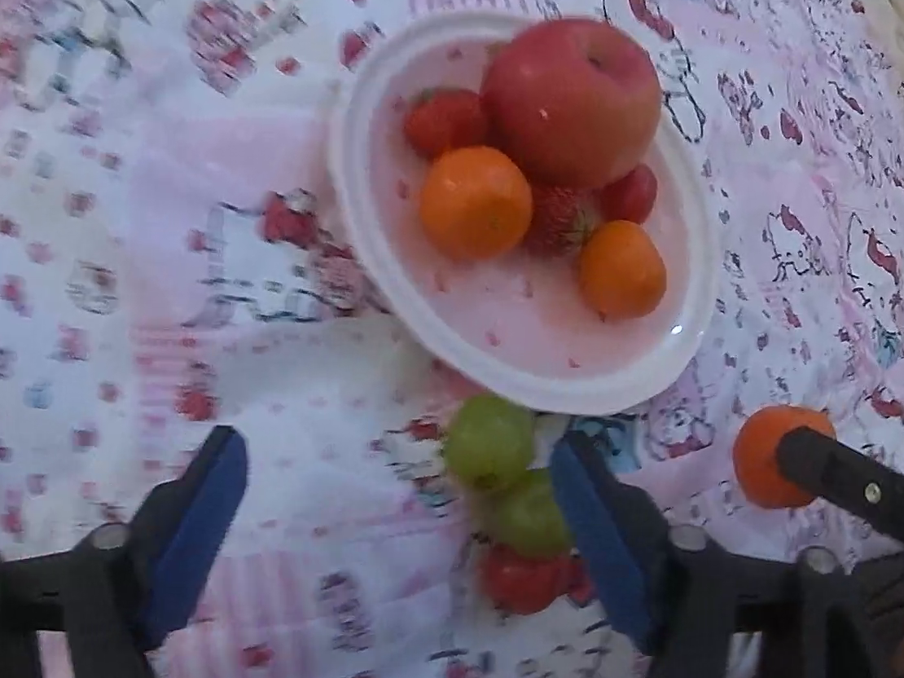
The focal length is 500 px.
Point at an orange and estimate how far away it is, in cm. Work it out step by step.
Pixel: (477, 203)
Opposite edges: (418, 211), (531, 195)
Size in pixels = √((531 - 418)² + (211 - 195)²) = 114 px
Actual size ≈ 4.3 cm
Distance = focal length · actual size / size in pixels = 500 · 4.3 / 114 = 18.9 cm
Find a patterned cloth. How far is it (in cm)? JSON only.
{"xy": [93, 251], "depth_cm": 15.3}
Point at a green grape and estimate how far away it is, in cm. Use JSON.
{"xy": [491, 435], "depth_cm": 15.3}
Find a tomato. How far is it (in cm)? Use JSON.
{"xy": [627, 200], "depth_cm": 22.0}
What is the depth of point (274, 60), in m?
0.192
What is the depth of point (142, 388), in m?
0.155
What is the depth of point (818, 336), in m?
0.246
